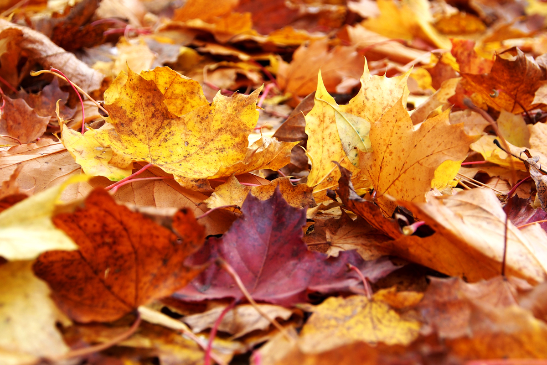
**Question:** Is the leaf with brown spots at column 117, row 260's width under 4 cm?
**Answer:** No

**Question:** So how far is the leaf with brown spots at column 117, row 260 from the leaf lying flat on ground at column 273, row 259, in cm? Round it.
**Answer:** Close to 8 cm.

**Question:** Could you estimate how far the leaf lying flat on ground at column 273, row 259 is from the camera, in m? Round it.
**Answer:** Roughly 0.26 m from the viewpoint.

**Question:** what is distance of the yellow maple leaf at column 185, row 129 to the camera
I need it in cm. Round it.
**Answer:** 31 cm, roughly.

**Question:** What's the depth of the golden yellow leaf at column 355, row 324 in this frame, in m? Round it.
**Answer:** Its depth is about 0.23 m.

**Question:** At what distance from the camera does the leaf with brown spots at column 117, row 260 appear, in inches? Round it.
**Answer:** Its depth is about 9 in.

